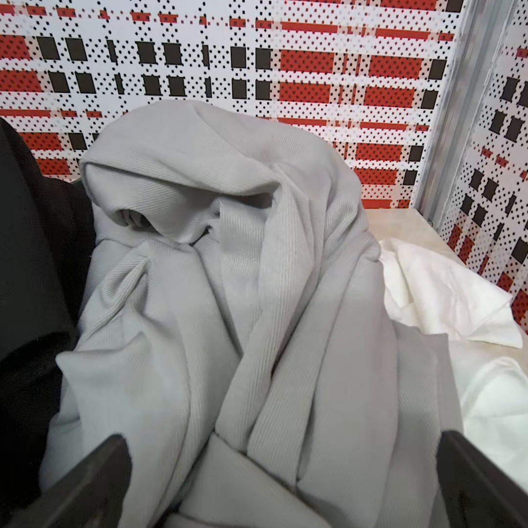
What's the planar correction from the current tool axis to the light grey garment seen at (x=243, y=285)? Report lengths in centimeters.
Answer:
1.6 left / 2.0 up
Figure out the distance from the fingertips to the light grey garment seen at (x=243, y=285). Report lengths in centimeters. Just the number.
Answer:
6.2
